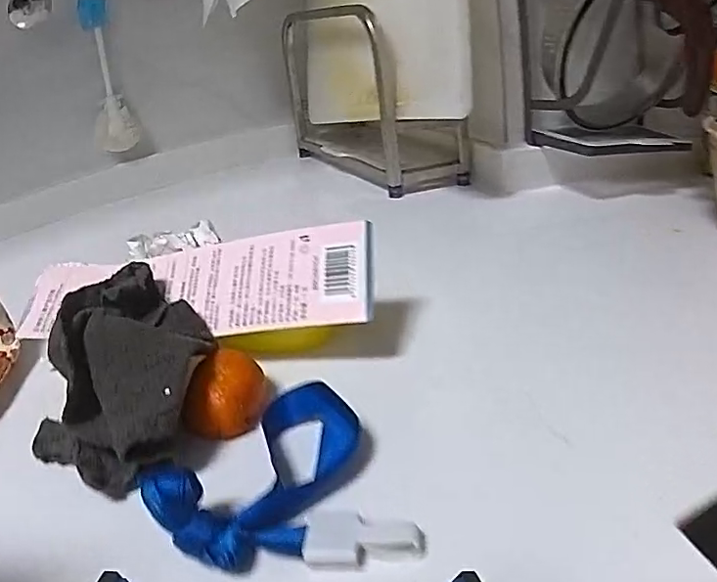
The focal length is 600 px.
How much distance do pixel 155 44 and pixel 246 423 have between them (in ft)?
1.650

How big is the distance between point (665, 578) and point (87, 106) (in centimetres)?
63.7

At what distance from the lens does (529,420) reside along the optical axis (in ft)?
0.787

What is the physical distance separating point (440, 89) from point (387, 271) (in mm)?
158

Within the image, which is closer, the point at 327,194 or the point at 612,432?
the point at 612,432

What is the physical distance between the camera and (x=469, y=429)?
0.237 metres

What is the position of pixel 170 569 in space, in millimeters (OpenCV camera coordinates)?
(-63, 92, 179)

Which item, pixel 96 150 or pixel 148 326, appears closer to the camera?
pixel 148 326

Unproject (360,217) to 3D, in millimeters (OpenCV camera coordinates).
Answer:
(2, -58, 474)

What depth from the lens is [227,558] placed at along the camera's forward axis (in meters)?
0.172

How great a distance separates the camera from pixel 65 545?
0.190 m

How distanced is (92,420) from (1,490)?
0.186 ft

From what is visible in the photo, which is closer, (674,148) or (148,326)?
(148,326)

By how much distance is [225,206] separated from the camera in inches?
21.26

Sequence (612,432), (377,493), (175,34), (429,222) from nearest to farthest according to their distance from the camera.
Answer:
(377,493) < (612,432) < (429,222) < (175,34)

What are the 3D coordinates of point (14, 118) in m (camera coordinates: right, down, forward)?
(-0.347, -0.204, 0.547)

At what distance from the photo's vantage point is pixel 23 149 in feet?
1.847

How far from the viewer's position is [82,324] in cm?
25.6

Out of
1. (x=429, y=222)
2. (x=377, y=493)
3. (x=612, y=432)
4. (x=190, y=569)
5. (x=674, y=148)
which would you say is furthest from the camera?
(x=674, y=148)

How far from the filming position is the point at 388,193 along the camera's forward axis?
1.696 ft

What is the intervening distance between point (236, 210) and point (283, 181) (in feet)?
0.296

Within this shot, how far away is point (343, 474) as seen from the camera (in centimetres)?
21.7

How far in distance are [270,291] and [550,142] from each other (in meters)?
0.324
